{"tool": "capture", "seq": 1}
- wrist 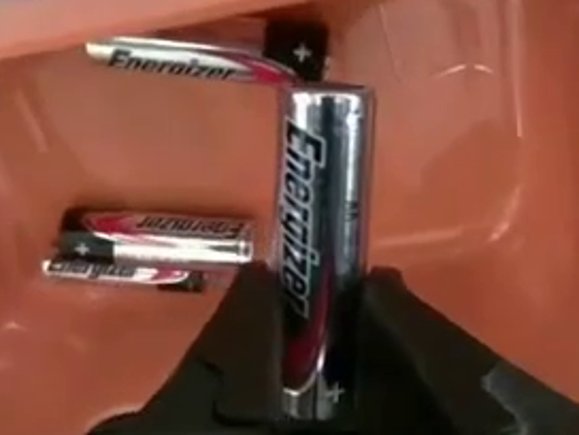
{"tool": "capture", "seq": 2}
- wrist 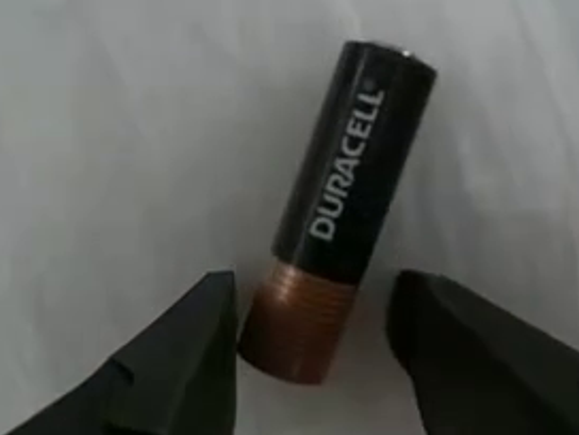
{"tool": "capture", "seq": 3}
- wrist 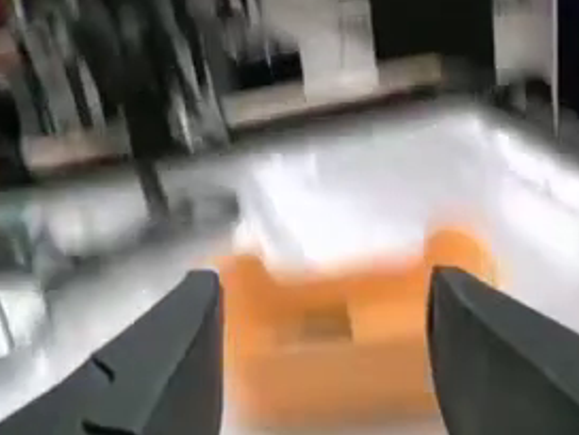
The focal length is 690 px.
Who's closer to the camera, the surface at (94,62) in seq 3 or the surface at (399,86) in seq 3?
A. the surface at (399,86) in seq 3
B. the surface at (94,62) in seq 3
B
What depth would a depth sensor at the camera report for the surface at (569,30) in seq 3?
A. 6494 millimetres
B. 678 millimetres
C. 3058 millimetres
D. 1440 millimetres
C
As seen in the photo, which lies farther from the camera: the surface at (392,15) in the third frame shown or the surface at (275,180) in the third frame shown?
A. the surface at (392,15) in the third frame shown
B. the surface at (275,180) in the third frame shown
A
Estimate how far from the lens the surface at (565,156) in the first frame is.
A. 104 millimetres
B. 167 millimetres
B
